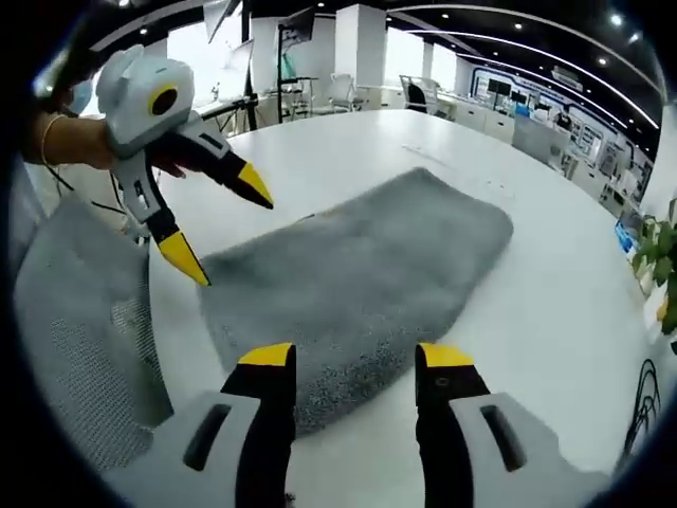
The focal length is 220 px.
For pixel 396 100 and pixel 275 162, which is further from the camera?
pixel 396 100

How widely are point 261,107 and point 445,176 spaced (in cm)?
215.1

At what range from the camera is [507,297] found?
0.189 m

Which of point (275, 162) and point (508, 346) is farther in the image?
point (275, 162)

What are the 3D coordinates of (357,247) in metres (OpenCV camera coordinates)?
(0.007, -0.001, 0.225)

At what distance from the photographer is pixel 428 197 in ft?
0.955

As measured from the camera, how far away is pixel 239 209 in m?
0.292

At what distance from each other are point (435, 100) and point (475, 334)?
9.573 feet

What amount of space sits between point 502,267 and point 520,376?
0.132 m

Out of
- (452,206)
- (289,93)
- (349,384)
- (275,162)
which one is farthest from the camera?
(289,93)

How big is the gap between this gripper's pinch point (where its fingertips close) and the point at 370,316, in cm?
4.9

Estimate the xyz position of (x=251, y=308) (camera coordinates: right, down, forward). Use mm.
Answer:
(-88, 54, 181)

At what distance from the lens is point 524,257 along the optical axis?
0.231 m

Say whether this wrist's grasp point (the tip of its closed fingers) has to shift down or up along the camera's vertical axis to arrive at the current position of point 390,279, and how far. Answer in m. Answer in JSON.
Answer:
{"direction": "up", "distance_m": 0.026}

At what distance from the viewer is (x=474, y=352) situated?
15.1 cm

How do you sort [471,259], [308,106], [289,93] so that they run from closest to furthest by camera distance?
[471,259], [289,93], [308,106]

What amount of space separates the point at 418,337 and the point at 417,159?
38.7cm

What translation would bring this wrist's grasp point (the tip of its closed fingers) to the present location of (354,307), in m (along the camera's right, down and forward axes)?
(-0.007, -0.006, 0.054)

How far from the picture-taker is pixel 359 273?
0.202 m

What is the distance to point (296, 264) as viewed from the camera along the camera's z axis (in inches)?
8.47

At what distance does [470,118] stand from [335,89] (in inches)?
78.65

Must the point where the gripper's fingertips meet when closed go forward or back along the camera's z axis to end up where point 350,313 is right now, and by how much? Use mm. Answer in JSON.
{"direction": "forward", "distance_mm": 51}

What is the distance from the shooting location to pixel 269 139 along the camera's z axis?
0.547 meters

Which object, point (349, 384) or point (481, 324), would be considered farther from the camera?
point (481, 324)

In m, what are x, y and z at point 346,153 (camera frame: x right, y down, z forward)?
(-0.007, -0.196, 0.441)

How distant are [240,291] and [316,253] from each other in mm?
85

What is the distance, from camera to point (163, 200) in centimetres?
12.6
